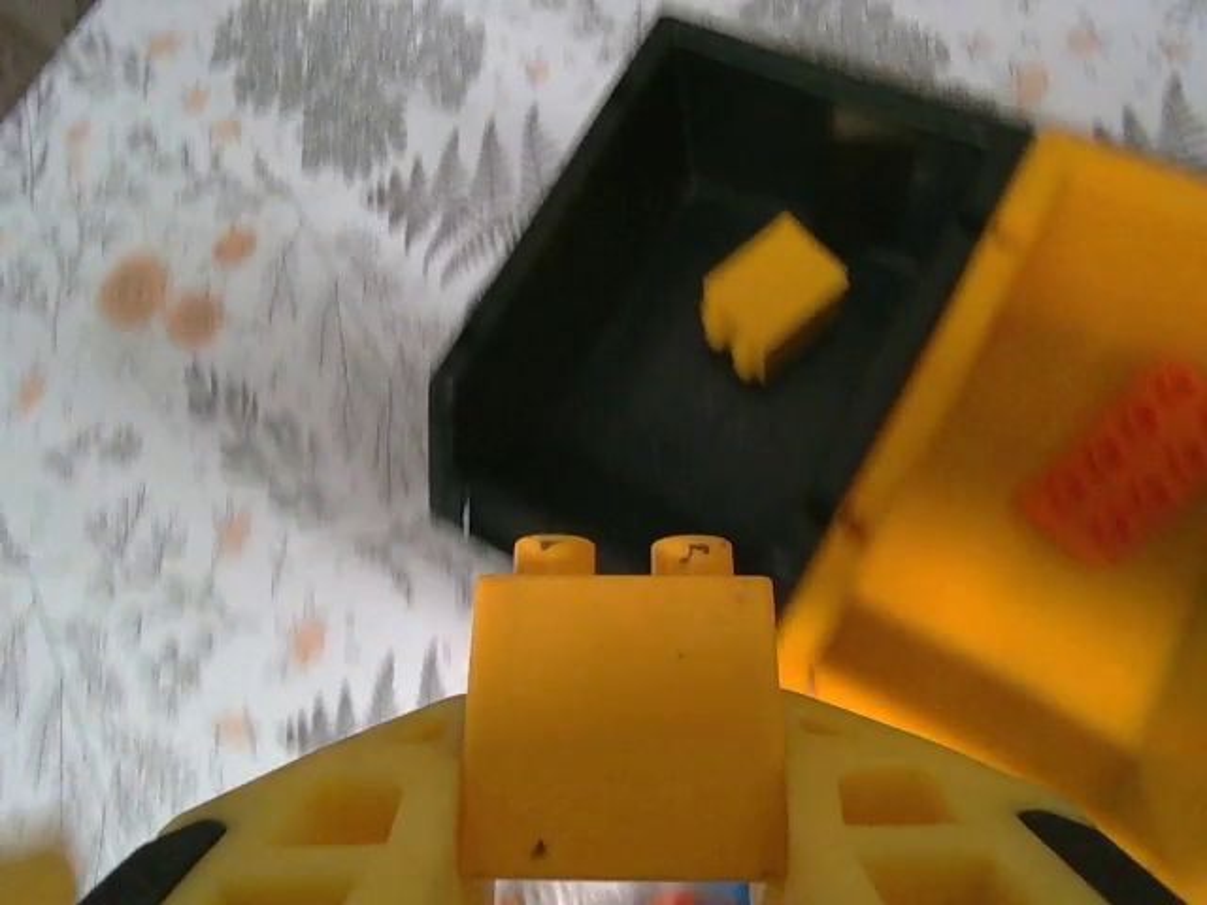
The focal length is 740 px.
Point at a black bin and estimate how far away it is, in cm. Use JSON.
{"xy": [566, 444], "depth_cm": 28.4}
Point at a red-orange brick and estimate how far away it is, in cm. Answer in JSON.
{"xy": [1113, 462], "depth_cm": 22.8}
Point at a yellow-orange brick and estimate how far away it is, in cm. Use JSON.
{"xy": [623, 726], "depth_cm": 7.0}
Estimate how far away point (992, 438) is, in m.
0.25
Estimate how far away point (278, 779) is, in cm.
7.0
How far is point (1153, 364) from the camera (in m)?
0.24
